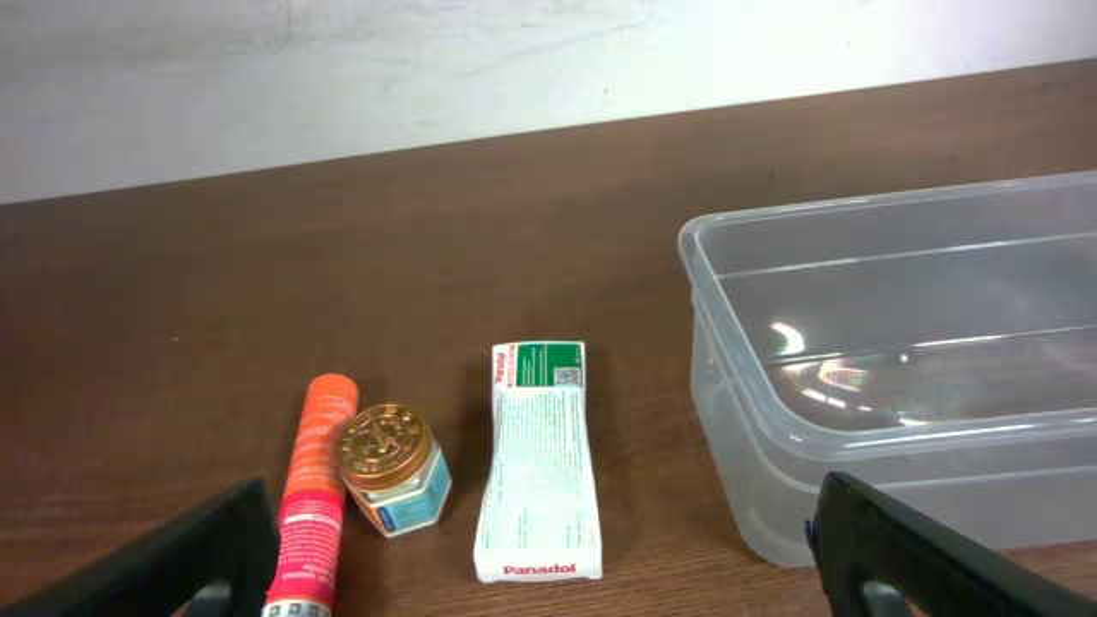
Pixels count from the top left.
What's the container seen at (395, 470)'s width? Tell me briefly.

Approximately 4.0 cm.

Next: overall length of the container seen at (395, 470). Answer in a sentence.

It comes to about 6.0 cm.

